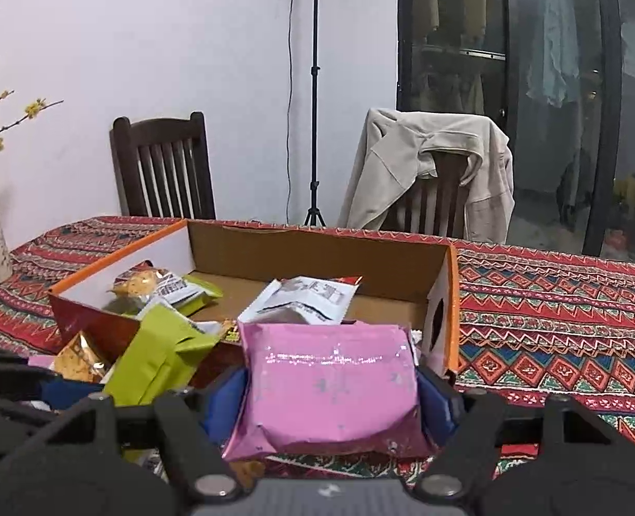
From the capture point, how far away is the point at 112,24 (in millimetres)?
744

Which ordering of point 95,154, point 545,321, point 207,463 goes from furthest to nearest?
point 95,154
point 545,321
point 207,463

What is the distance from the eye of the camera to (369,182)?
124.4 cm

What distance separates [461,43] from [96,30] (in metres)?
1.757

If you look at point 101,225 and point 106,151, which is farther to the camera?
point 106,151

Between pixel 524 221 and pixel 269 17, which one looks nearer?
pixel 269 17

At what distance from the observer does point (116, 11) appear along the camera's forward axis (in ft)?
2.435

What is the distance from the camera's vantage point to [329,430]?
110mm

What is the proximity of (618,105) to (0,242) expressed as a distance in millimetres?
2422

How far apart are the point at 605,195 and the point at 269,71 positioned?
1826 millimetres

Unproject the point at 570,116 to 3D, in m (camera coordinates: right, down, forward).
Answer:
(1.515, -0.888, 1.851)

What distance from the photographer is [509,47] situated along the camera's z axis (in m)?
1.579

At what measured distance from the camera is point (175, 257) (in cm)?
45.7

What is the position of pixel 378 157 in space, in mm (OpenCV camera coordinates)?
(199, -330, 1224)

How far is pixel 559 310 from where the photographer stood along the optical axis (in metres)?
0.390

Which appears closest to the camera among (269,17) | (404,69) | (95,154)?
(95,154)

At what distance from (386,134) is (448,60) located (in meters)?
0.996

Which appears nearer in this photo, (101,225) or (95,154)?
(101,225)

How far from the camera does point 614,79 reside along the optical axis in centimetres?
140.2

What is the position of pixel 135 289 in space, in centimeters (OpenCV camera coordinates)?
(-17.3, 2.8, 33.7)

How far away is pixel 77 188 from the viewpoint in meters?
0.759

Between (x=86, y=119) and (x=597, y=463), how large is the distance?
0.989m

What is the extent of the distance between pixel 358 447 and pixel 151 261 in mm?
371
